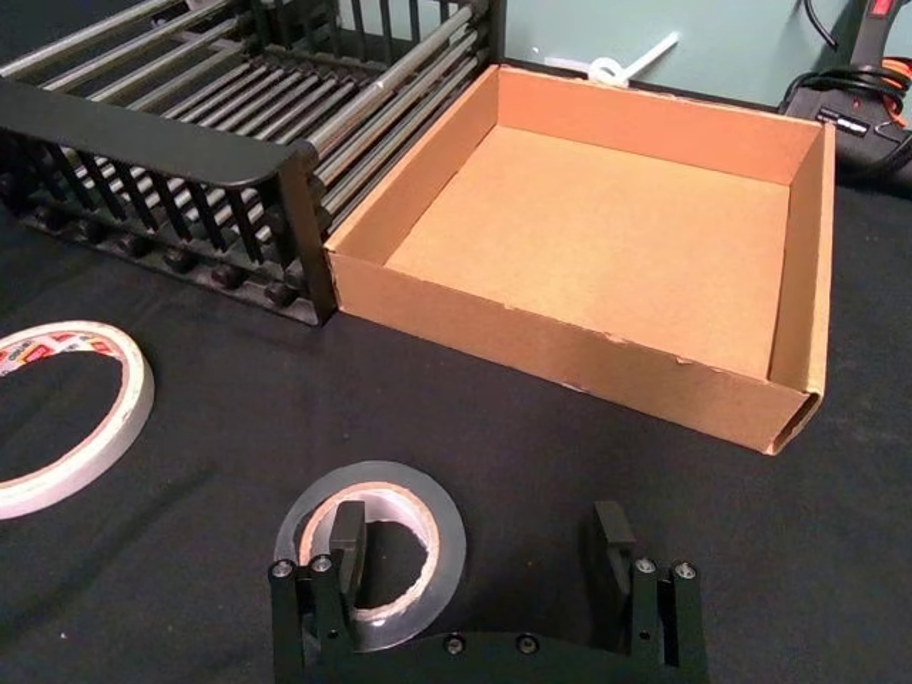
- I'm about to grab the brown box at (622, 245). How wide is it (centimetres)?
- 20.3 centimetres
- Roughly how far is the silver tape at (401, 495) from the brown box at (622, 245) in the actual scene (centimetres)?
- 18.4 centimetres
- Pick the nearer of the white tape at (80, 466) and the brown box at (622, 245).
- the white tape
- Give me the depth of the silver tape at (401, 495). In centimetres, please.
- 19.7 centimetres
